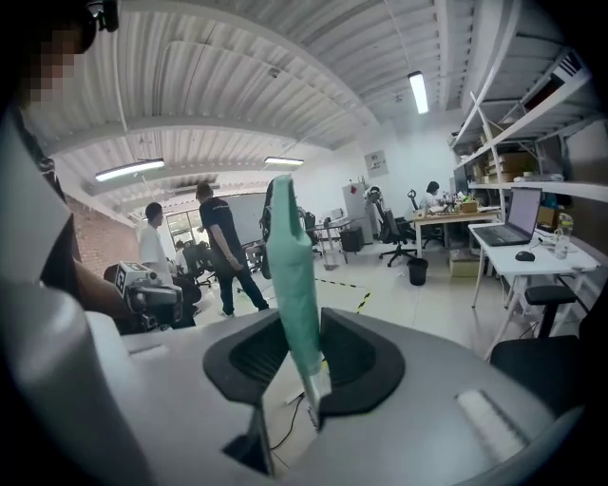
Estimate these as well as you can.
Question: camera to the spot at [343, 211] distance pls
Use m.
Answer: 4.206 m.

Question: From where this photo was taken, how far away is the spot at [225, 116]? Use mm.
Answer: 1793 mm.

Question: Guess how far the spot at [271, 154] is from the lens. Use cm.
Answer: 373.9 cm.

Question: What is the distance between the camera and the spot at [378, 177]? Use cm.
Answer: 326.2 cm.

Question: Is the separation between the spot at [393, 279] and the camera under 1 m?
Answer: No.

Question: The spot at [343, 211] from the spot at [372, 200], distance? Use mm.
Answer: 2036 mm.

